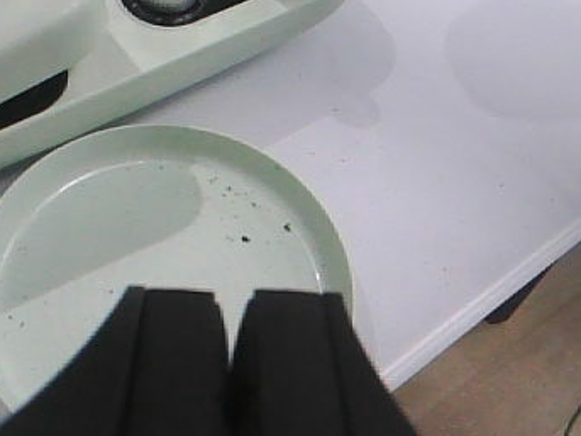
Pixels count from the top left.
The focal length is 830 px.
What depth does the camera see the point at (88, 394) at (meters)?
0.085
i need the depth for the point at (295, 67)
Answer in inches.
20.2
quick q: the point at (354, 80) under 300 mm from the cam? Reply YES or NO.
NO.
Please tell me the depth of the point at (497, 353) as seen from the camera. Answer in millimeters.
1313
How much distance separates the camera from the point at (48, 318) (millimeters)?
392
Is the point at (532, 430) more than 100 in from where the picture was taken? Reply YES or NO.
NO.
